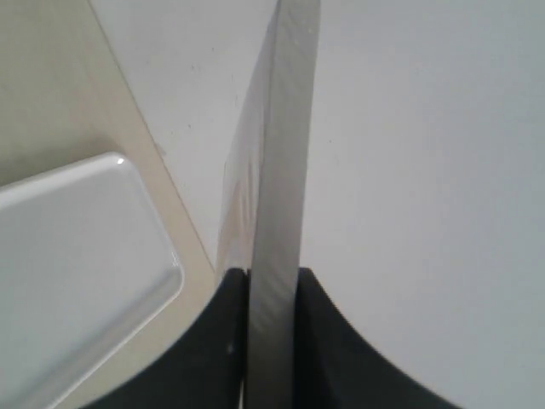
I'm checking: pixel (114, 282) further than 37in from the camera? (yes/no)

No.

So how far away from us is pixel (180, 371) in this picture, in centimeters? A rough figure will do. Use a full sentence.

In this image, the depth of pixel (180, 371) is roughly 7cm.

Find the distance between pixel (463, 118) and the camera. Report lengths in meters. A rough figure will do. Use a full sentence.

Seen from the camera, pixel (463, 118) lies at a depth of 0.41m.

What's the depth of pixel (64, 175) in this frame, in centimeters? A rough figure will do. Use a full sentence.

Relative to the camera, pixel (64, 175) sits at a depth of 46cm.

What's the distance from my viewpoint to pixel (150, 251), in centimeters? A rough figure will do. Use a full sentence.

In this image, the depth of pixel (150, 251) is roughly 54cm.

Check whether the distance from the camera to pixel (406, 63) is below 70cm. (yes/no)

Yes.

